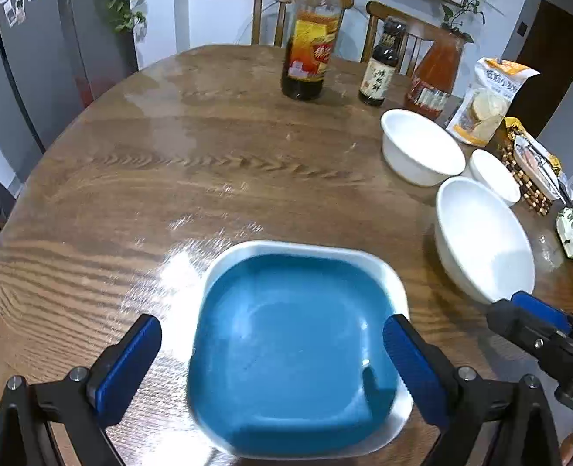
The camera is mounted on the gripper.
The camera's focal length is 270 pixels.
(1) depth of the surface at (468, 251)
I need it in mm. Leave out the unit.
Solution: 246
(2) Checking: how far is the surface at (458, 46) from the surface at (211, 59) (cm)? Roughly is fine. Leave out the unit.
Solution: 44
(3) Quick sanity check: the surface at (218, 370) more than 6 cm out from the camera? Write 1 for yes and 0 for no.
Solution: 1
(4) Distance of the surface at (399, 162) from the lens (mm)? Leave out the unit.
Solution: 273
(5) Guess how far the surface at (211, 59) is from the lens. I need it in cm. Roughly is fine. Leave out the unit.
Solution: 43
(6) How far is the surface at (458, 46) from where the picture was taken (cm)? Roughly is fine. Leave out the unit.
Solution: 28
